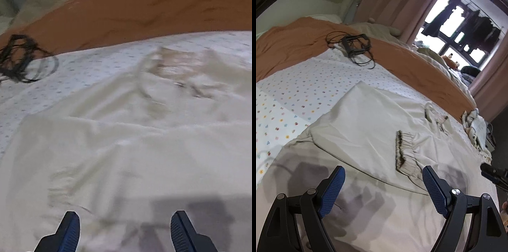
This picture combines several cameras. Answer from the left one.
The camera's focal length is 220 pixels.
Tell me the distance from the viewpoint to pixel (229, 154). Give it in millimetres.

Around 242 millimetres.

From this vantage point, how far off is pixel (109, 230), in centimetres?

Around 22 centimetres.

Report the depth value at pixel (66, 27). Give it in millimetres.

Around 611 millimetres.

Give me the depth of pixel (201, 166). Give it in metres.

Around 0.24 metres.

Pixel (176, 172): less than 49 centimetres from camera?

Yep.

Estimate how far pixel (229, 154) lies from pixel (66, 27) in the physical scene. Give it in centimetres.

Around 59 centimetres.

